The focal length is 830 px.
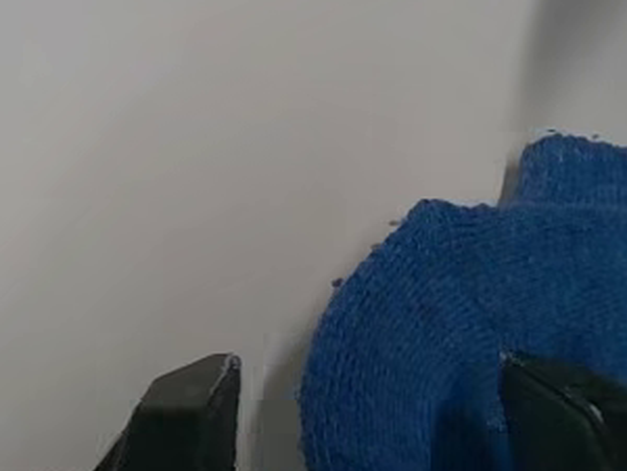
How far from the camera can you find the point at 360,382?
100mm

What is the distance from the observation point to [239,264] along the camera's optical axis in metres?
0.13

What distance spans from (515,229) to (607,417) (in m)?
0.04

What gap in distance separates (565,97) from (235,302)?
3.30 inches

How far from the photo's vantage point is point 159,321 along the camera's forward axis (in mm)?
125

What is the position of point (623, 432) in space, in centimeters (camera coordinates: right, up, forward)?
(2.7, -1.7, 7.2)

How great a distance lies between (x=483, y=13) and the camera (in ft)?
0.60

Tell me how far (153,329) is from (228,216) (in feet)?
0.08

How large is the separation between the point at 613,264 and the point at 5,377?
0.286ft

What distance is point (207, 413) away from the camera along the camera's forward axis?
77 millimetres

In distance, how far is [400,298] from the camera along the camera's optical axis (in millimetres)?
108

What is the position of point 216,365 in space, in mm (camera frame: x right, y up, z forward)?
(-11, -15, 92)

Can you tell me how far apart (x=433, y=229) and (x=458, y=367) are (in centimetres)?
1.9

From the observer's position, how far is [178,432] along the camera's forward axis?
0.07 m

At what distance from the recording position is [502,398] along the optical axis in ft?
0.32

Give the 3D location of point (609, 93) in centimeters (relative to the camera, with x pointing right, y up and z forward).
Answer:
(6.0, 2.9, 17.1)

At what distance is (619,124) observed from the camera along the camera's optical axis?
166mm

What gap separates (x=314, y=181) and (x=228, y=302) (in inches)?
1.18
